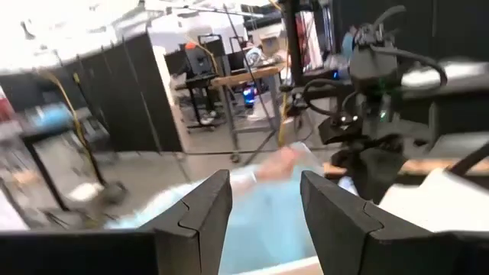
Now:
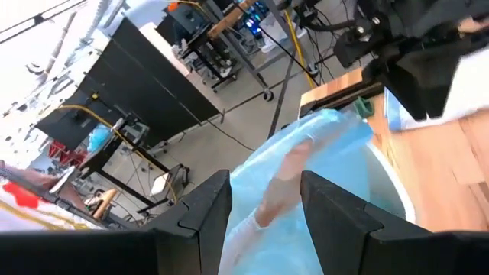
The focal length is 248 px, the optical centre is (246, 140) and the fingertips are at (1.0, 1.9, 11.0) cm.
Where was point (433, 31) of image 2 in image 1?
[390, 140]
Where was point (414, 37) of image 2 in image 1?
[375, 140]
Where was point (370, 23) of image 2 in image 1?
[351, 118]
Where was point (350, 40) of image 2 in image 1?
[334, 123]
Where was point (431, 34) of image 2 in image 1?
[387, 141]
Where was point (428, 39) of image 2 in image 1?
[384, 145]
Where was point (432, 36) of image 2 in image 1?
[388, 143]
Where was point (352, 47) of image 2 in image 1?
[334, 130]
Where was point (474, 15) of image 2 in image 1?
[415, 139]
